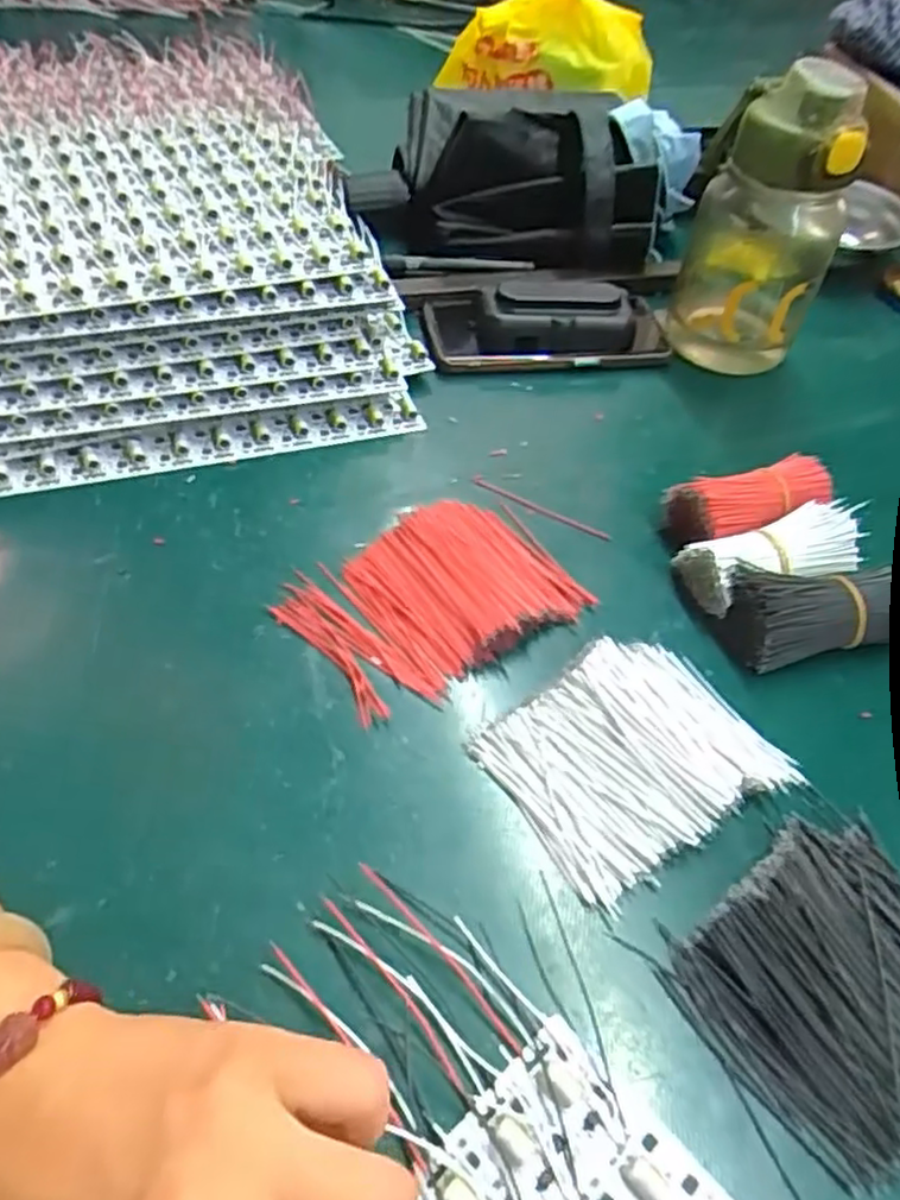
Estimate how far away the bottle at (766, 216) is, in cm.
50.3
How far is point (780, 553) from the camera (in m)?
0.391
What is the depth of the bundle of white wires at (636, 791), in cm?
33.9
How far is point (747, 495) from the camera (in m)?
0.422
